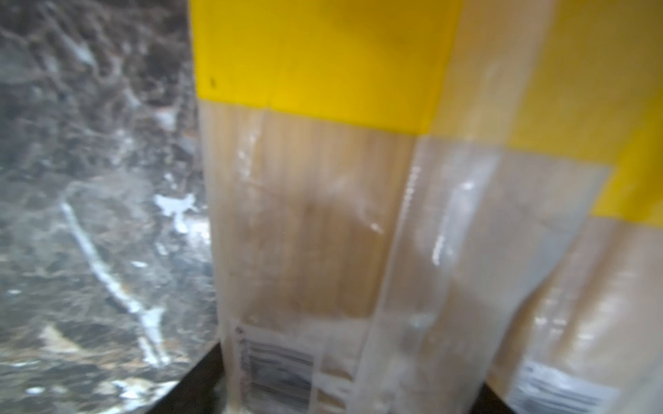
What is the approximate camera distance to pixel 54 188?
0.07 meters

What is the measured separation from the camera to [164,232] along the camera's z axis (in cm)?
7.2

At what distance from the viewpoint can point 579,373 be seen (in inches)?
2.56

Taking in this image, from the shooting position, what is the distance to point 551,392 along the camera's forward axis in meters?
0.07

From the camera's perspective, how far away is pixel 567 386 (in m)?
0.07

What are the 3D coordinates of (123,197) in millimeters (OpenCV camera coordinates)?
(-59, -4, 68)

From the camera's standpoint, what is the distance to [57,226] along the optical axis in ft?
0.23

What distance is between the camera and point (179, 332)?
3.46 inches

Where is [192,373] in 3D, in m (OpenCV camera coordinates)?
(-0.044, 0.048, 0.075)

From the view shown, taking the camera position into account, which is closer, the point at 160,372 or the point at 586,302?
the point at 586,302

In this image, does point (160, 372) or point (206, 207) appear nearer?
point (206, 207)

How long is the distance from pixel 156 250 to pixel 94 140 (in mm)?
33

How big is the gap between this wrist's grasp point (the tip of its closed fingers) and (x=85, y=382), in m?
0.10

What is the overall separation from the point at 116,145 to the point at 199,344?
0.232 ft

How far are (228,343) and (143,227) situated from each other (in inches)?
1.66

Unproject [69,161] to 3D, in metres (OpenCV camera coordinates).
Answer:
(-0.070, -0.013, 0.063)

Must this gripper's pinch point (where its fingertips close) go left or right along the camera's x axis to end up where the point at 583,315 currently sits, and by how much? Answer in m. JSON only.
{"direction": "right", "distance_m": 0.068}

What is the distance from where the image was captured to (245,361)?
0.06m

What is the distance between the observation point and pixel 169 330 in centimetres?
8.7

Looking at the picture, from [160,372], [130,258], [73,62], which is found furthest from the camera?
[160,372]

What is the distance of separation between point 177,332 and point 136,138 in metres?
0.07

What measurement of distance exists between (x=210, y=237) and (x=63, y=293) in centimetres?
5.8

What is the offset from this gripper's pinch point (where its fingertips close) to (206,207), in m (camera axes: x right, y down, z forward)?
(-0.037, -0.052, -0.025)

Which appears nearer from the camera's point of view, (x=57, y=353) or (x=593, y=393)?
(x=593, y=393)

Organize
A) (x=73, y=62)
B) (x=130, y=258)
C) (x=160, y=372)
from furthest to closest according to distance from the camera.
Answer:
1. (x=160, y=372)
2. (x=130, y=258)
3. (x=73, y=62)

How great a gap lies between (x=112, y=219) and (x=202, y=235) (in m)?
0.03
